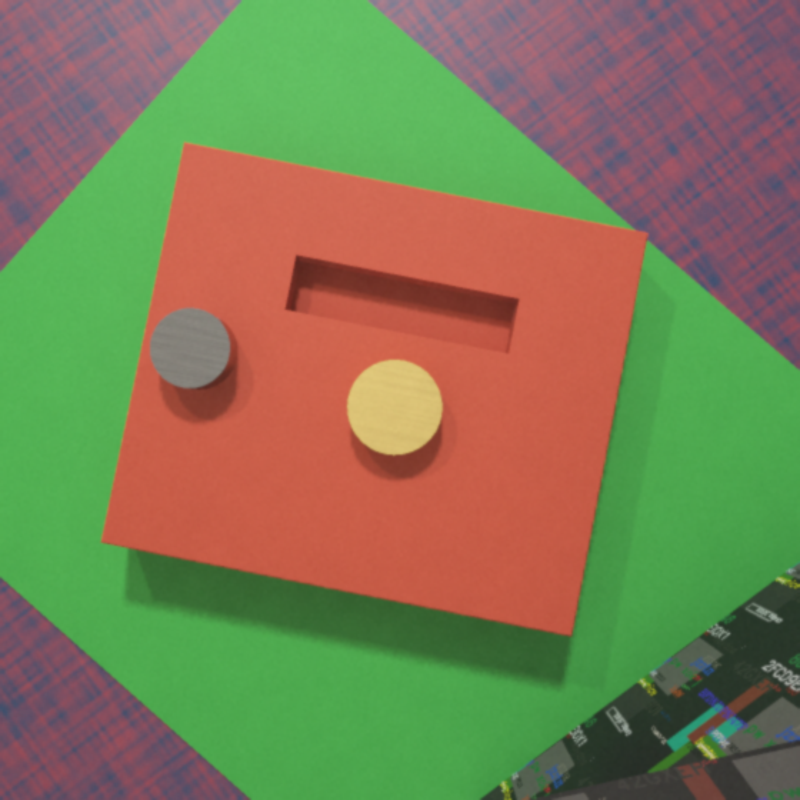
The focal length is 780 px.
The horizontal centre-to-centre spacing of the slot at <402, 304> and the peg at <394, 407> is 1.3 in.
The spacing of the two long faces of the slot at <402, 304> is 0.7 in.
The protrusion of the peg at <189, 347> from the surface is 0.5 in.
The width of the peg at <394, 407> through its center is 1.1 in.
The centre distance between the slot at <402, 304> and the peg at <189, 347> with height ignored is 2.6 in.
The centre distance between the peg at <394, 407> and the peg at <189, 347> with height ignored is 2.5 in.
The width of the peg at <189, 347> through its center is 1.0 in.
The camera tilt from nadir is 2°.
